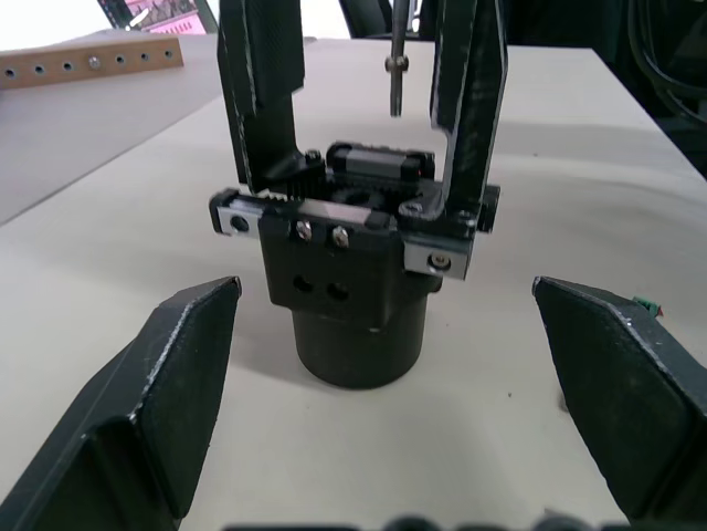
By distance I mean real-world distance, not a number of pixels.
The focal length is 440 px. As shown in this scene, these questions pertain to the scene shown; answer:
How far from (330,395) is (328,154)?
8.2 cm

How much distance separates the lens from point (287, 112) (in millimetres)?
132

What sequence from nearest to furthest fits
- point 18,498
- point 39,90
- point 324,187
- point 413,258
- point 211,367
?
1. point 18,498
2. point 211,367
3. point 413,258
4. point 324,187
5. point 39,90

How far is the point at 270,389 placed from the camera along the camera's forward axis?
0.488 feet

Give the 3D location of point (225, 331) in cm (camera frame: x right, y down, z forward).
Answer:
(-2.8, 1.5, 9.6)

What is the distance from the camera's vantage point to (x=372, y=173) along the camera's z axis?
142 millimetres

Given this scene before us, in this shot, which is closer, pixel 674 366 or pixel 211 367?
pixel 674 366

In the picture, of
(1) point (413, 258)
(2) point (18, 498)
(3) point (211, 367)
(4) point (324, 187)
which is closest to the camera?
(2) point (18, 498)

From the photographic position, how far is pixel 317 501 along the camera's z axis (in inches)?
4.56

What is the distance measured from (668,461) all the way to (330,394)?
0.336 ft

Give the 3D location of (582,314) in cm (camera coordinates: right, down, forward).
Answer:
(4.3, 1.0, 8.1)

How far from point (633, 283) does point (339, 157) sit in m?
0.14

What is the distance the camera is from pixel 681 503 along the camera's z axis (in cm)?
6.0

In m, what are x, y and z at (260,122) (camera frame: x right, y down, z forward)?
(-0.026, -0.039, 0.120)

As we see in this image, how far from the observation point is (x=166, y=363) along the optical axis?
0.07 meters

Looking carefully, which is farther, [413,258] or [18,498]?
[413,258]

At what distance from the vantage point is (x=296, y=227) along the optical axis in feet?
0.36

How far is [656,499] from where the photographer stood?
0.208 feet

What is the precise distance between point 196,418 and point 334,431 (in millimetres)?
69

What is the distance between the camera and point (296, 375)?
15.4 centimetres

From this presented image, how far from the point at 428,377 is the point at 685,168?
254 millimetres

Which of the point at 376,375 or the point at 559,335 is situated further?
the point at 376,375
